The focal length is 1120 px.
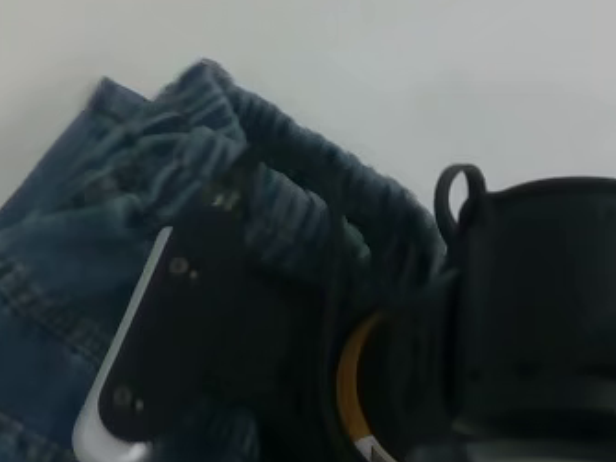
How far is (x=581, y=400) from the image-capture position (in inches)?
9.12

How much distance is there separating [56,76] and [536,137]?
8.83 inches

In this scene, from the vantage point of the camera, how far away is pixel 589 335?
236mm

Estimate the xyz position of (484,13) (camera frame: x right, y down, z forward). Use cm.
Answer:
(8.8, -10.8, 56.3)

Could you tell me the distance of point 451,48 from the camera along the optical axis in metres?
0.548

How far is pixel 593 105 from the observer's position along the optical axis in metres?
0.558

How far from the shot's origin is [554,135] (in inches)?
21.42

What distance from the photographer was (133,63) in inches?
19.49

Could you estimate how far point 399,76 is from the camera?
1.749 feet

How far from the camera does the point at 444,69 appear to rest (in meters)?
0.542

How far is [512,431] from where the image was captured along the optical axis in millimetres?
241

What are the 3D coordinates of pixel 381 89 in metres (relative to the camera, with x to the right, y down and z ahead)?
(0.034, -0.066, 0.528)

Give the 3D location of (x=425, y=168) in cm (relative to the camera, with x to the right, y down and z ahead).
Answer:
(5.4, -2.9, 51.6)
